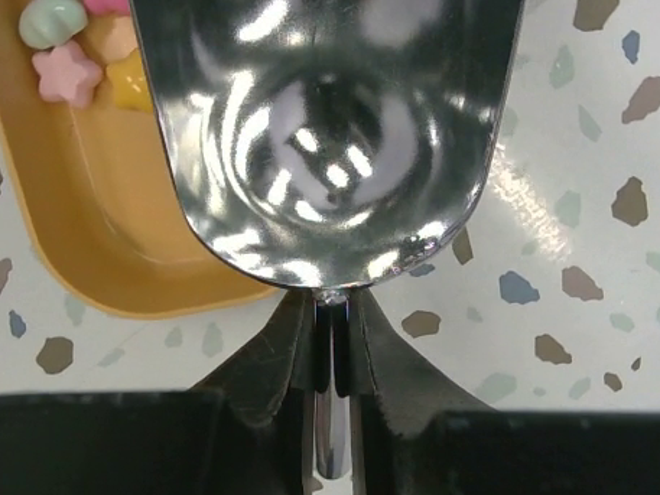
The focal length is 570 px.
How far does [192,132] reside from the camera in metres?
0.105

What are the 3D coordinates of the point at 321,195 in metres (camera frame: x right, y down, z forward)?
(-0.002, -0.010, 0.114)

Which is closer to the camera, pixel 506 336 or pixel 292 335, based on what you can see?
pixel 292 335

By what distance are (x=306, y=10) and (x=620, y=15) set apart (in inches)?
6.50

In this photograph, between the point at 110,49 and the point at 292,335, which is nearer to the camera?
the point at 292,335

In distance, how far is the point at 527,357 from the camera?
0.242 meters

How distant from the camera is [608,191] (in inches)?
8.85

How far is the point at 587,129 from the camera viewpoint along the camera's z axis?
0.718ft

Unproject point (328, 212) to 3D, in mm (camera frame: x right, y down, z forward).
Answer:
(0, -7, 115)

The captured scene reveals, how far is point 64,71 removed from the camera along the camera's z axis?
197 mm

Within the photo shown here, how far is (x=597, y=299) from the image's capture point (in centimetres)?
23.6

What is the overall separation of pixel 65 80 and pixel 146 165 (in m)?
0.041

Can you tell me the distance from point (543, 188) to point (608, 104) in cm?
4.0

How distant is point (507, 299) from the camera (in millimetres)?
236

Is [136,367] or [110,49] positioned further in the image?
[136,367]

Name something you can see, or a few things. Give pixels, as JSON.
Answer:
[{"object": "empty metal scoop", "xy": [327, 62]}]

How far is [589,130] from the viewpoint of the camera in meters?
0.219

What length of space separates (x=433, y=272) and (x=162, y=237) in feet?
0.363
